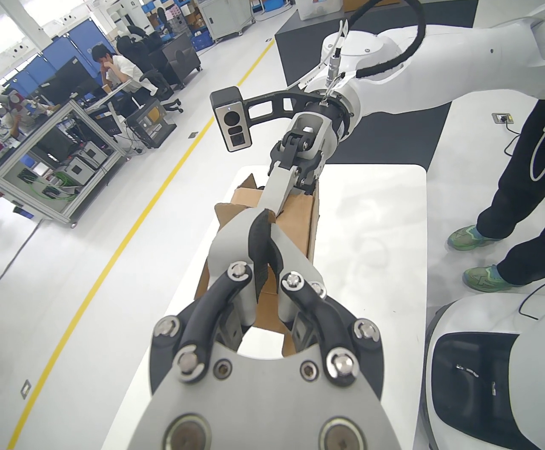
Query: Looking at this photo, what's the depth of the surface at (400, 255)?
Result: about 43.6 cm
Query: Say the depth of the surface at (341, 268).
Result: about 46.7 cm
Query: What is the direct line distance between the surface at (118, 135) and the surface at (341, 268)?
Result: about 351.7 cm
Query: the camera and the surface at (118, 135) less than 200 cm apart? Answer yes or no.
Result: no
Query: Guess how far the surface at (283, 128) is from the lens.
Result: about 202.2 cm
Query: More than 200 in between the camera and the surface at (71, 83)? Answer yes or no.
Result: no
